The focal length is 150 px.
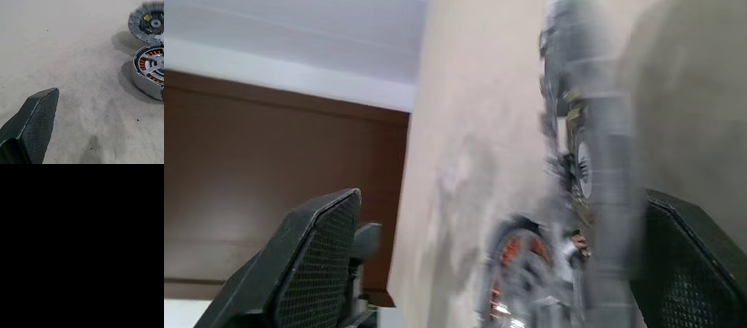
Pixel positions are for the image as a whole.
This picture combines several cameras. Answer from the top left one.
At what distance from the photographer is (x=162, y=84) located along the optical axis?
16.6cm

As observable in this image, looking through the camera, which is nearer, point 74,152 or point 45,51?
point 74,152

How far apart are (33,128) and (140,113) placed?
14.2 cm

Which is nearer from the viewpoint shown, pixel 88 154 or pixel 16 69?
pixel 88 154

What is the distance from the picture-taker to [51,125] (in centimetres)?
9.2

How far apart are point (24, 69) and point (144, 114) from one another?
0.203 meters

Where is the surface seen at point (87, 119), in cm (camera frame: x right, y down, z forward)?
(0.7, 4.4, 18.3)

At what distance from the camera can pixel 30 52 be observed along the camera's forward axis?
300mm

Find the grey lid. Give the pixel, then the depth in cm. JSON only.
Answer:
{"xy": [157, 21], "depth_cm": 22.4}

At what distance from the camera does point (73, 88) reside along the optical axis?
219mm

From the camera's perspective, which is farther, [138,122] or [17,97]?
[17,97]

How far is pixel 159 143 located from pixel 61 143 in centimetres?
10.3

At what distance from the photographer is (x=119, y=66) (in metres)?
0.236

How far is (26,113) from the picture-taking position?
2.73 inches

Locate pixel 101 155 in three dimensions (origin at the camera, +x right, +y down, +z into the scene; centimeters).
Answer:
(2.0, 7.4, 15.3)

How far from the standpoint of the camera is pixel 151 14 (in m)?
0.228

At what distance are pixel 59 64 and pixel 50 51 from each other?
0.047 metres

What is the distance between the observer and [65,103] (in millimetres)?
203
